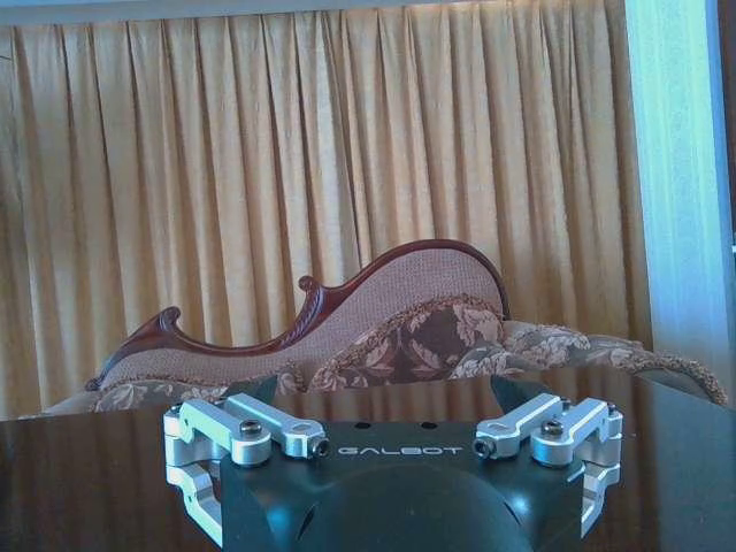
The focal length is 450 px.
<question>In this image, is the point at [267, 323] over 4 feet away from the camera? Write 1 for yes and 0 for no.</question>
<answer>1</answer>
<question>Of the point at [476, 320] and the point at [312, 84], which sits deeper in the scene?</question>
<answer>point at [312, 84]</answer>
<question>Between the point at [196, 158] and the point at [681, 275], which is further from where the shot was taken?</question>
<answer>point at [196, 158]</answer>
